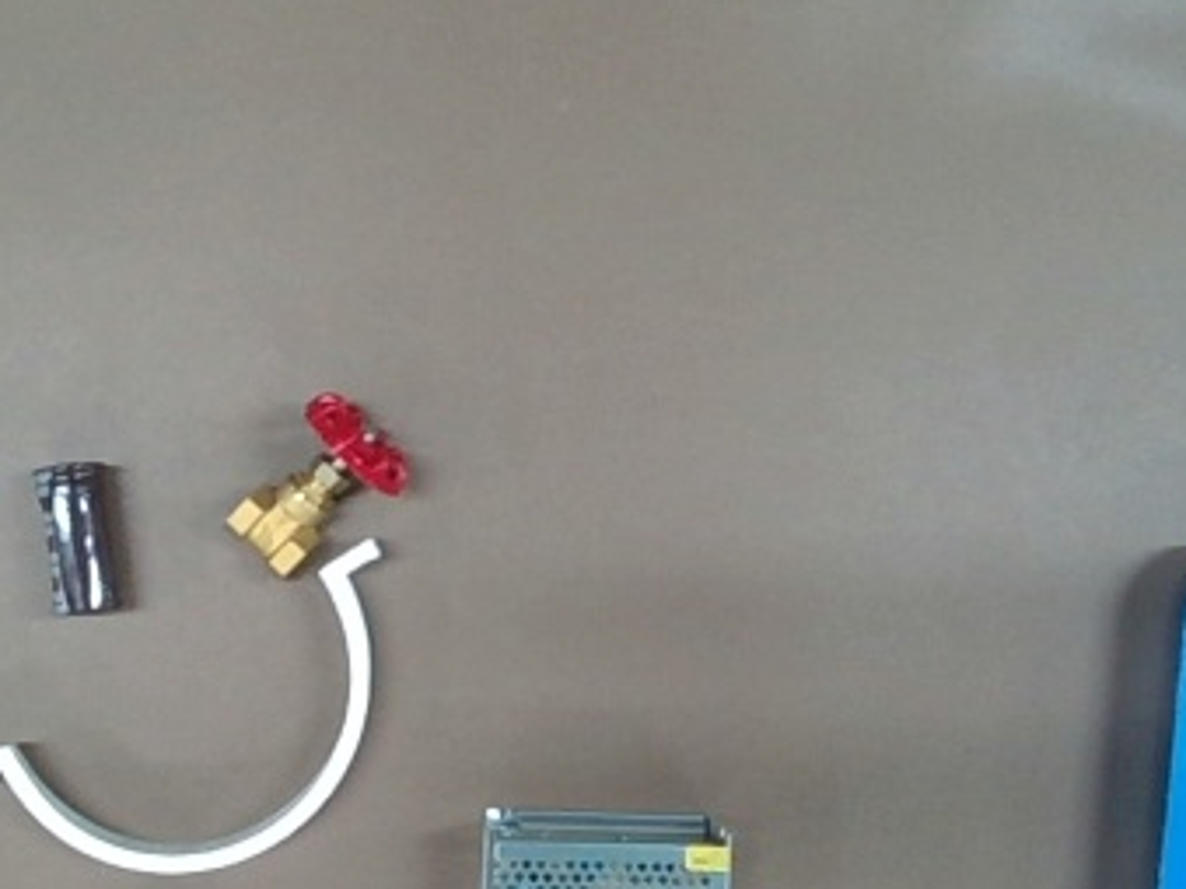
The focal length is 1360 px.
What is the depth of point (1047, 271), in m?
0.603
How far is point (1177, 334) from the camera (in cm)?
60.9
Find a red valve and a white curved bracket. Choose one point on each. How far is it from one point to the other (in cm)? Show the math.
Red valve: at (355, 442), depth ≈ 54.7 cm
White curved bracket: at (120, 852), depth ≈ 56.1 cm
Difference across the image ≈ 19.4 cm
Depth difference = 56.1 - 54.7 = 1.4 cm
Total distance = √(difference across the image² + depth difference²) = √(19.4² + 1.4²) = 19.5 cm
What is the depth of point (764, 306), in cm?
59.5
